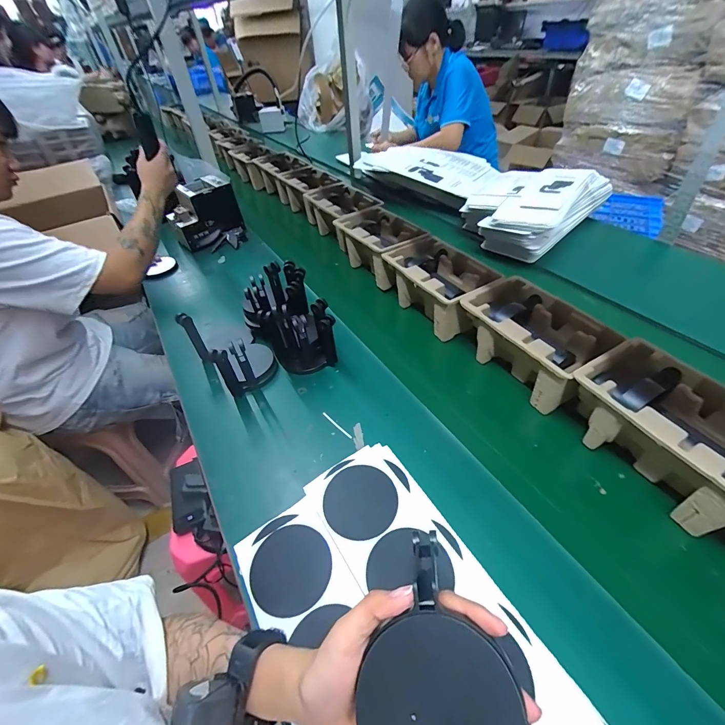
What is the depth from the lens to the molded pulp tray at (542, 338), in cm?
60.7
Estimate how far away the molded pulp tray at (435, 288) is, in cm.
73.6
